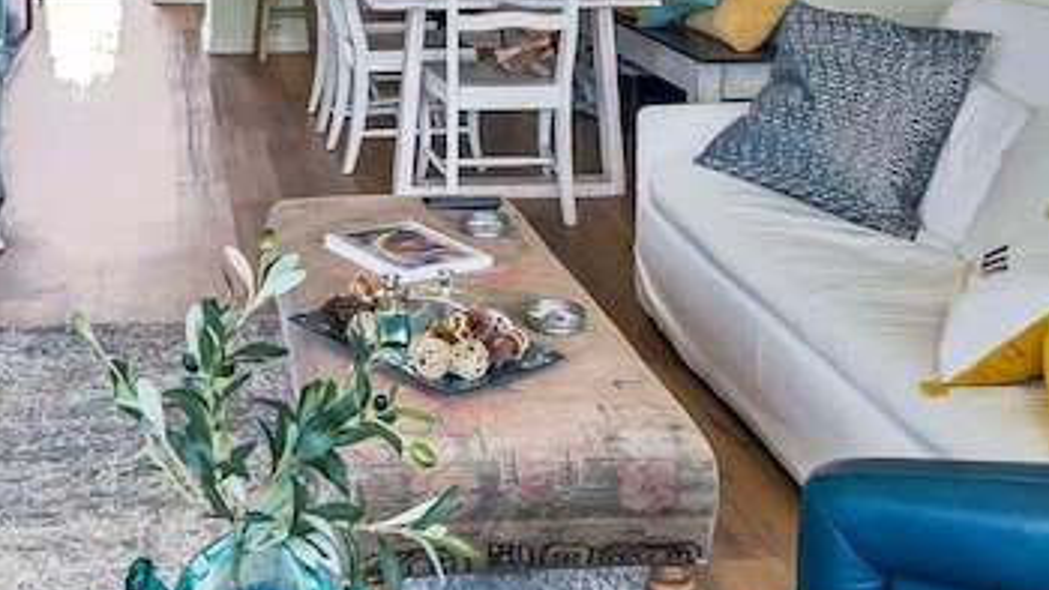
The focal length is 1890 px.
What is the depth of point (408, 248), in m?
3.816
